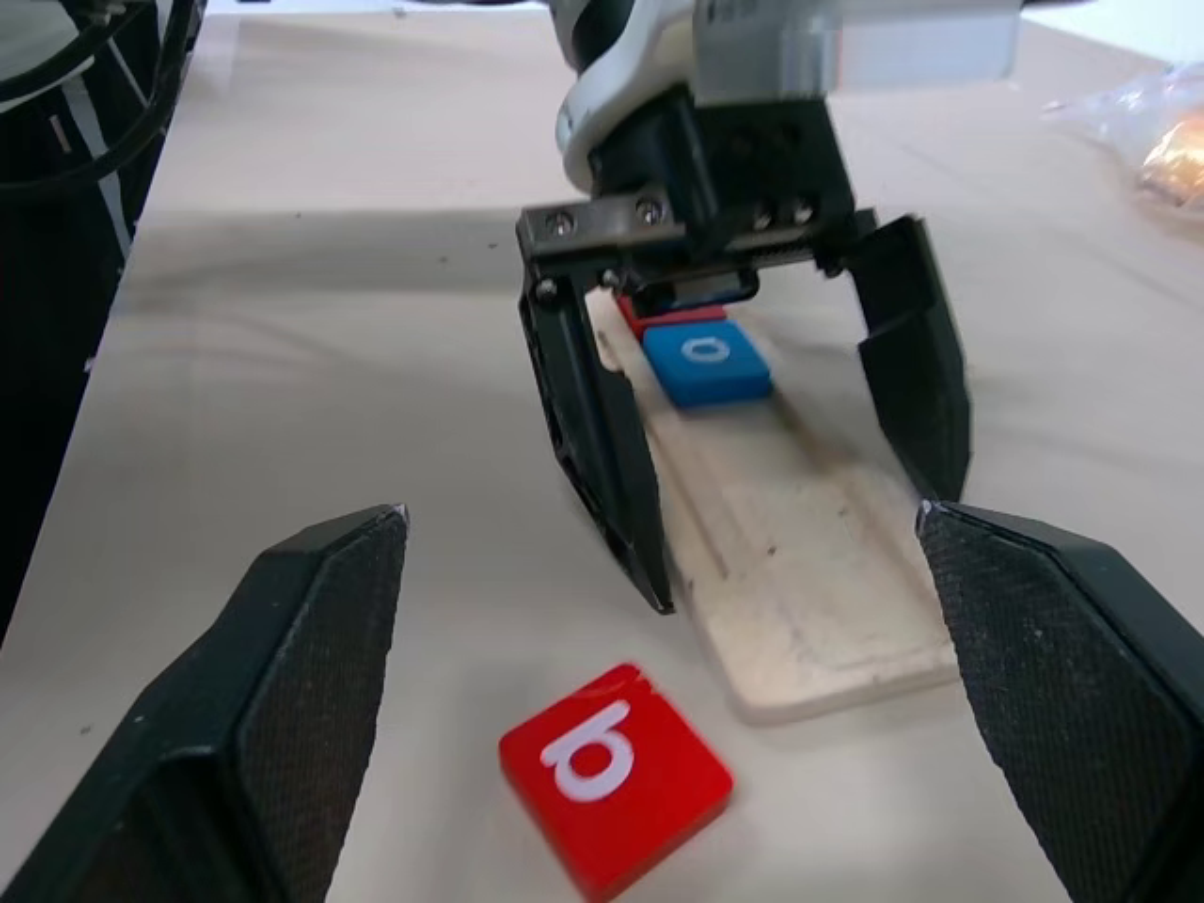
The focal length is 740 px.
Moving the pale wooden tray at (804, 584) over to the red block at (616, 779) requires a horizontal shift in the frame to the left.
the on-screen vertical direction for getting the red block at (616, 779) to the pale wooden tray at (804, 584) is up
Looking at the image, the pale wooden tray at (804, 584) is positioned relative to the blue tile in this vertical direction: down.
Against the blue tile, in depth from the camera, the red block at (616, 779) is closer.
